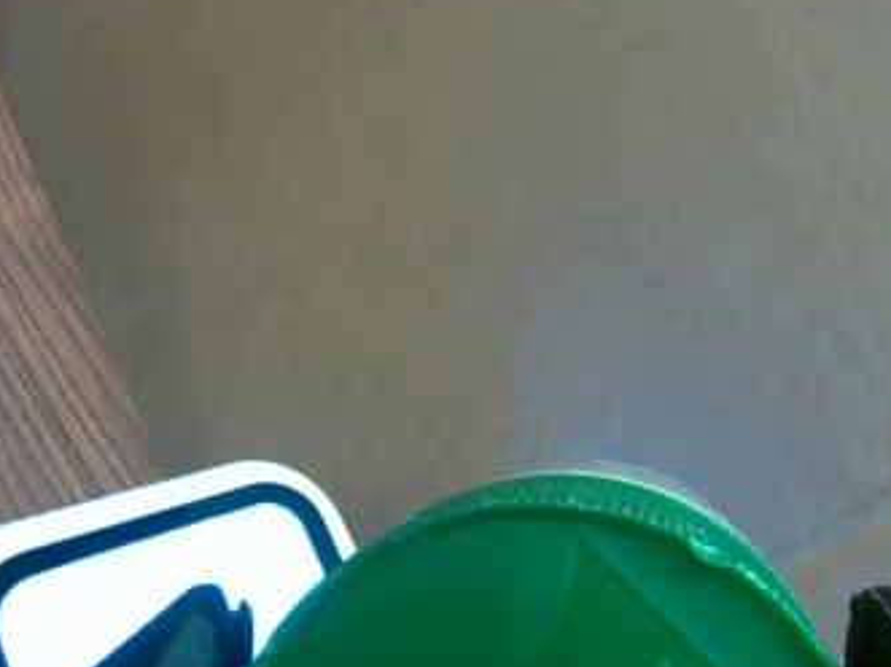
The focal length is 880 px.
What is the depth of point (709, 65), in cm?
25.5
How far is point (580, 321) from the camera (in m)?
0.269
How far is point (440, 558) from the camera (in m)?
0.085
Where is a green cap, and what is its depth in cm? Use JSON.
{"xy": [558, 652], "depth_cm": 8.3}
